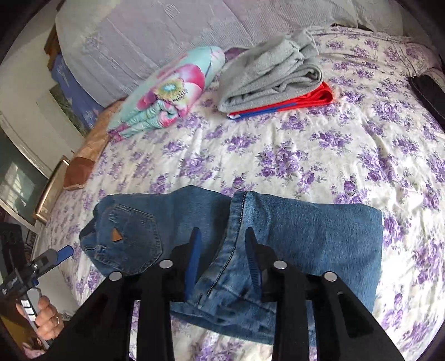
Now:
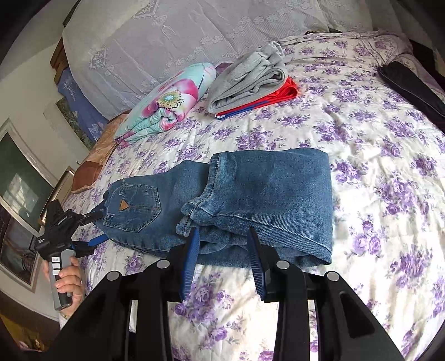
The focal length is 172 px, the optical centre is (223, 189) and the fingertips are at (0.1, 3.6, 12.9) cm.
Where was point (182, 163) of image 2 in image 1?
[187, 189]
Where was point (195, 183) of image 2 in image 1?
[207, 224]
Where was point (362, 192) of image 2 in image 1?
[402, 258]
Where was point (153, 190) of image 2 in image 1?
[151, 220]
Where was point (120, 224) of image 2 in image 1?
[114, 261]
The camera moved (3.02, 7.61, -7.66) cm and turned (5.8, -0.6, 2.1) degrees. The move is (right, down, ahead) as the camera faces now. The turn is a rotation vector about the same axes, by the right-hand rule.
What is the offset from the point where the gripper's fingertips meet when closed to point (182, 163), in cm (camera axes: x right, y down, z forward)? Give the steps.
Match in image 1: (187, 189)
Lens distortion: small
Without the rotation = (187, 189) rotated by (-5.8, 0.6, -2.1) degrees = (189, 208)
Shift in y = 208 - 163 = 45 px
Pixels from centre = 208 - 189 = 19 px
Depth = (focal length * move down - pixels from centre * move ahead) / shift = (172 * 7.61 - 19 * (-7.66)) / 45 = (1308.92 - (-145.54)) / 45 = 1454.46 / 45 = 32.3 cm
Right of the camera: about -8.1 cm
Down from the camera: about -5.0 cm
From the fingertips = (right, down, depth) - fingertips = (-8.1, -5.0, 32.3) - (0.1, 3.6, 12.9) = (-8.2, -8.6, 19.4) cm
If I closed now, would that point be between the fingertips? no
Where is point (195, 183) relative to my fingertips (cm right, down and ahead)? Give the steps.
Match in image 1: (207, 224)
Lens distortion: small
Without the rotation = (207, 224) rotated by (-5.8, 0.6, -2.1) degrees = (210, 243)
Shift in y = 243 - 183 = 60 px
Pixels from centre = 243 - 189 = 54 px
Depth = (focal length * move down - pixels from centre * move ahead) / shift = (172 * 7.61 - 54 * (-7.66)) / 60 = (1308.92 - (-413.64)) / 60 = 1722.56 / 60 = 28.7 cm
Right of the camera = (x - centre x) * depth / focal length = (195 - 223) * 28.7 / 172 = -4.7 cm
Down from the camera = (y - centre y) * depth / focal length = (183 - 189) * 28.7 / 172 = -1.0 cm
From the fingertips = (right, down, depth) - fingertips = (-4.7, -1.0, 28.7) - (0.1, 3.6, 12.9) = (-4.8, -4.6, 15.8) cm
If I closed now, would that point be between the fingertips? no
